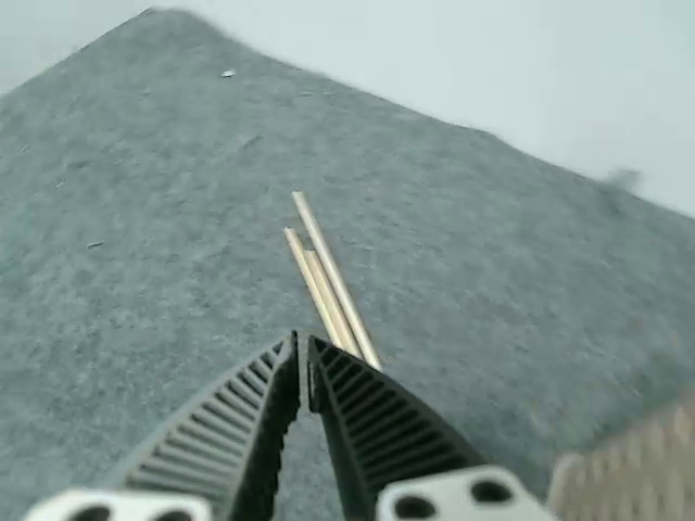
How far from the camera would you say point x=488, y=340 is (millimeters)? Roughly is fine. 310 millimetres.
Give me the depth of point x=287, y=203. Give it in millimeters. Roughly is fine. 358 millimetres.
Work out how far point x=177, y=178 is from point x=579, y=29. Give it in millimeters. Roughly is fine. 310 millimetres.
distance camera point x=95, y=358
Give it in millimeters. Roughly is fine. 278 millimetres.
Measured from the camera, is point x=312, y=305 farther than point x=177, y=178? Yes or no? No.
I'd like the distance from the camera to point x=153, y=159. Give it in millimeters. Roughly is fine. 368 millimetres.
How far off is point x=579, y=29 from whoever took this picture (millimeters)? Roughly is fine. 355 millimetres.
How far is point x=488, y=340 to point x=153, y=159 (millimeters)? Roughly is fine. 272 millimetres.
